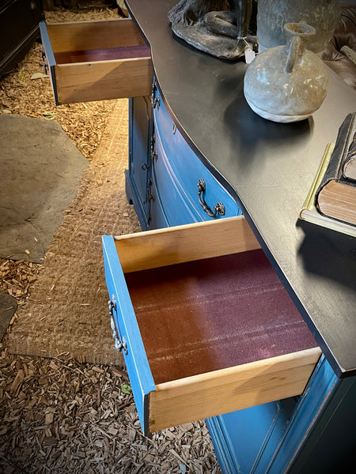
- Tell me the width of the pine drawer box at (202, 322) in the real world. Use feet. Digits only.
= 1.4
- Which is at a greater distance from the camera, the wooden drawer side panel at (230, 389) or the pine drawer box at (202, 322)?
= pine drawer box
